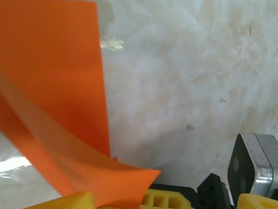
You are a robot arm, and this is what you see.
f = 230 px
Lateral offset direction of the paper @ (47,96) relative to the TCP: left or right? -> Left, judging by the image.
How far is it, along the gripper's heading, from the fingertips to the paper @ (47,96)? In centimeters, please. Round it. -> About 4 cm along the axis.
